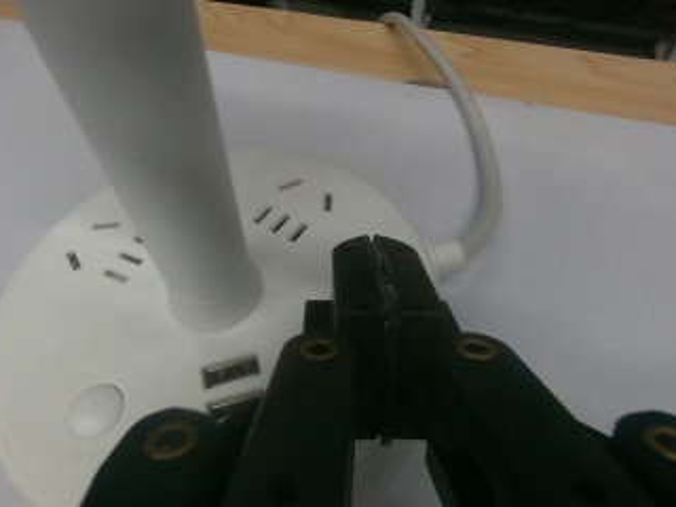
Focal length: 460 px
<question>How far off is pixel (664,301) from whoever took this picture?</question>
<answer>154 mm.</answer>
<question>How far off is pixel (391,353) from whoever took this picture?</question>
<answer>76 mm.</answer>
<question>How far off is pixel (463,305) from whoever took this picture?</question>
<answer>152 mm.</answer>
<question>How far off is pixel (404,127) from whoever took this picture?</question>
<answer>210 mm.</answer>
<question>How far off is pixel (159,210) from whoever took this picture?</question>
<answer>83 mm.</answer>
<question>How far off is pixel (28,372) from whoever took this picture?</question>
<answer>105 mm.</answer>
